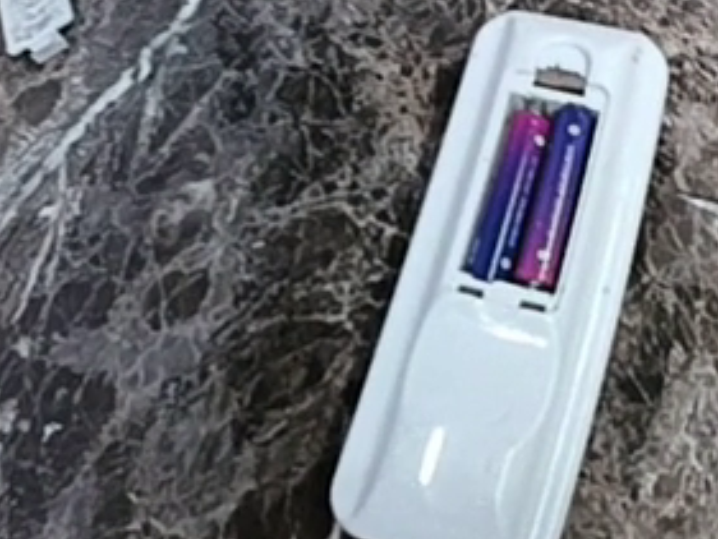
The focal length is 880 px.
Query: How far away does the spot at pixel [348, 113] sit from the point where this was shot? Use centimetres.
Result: around 22.9 centimetres
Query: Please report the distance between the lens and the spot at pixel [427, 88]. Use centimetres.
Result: around 22.7 centimetres
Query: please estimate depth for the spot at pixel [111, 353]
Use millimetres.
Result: around 219 millimetres
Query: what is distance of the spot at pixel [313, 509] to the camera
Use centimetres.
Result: around 19.5 centimetres
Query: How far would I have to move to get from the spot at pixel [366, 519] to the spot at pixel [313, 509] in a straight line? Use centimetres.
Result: around 2.4 centimetres
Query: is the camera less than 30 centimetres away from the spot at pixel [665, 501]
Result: yes
